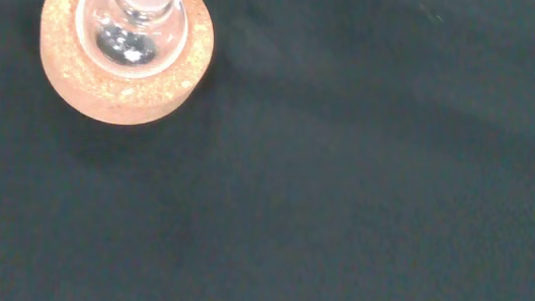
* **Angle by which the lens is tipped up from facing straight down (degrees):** 25
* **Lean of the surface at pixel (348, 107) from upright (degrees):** 90
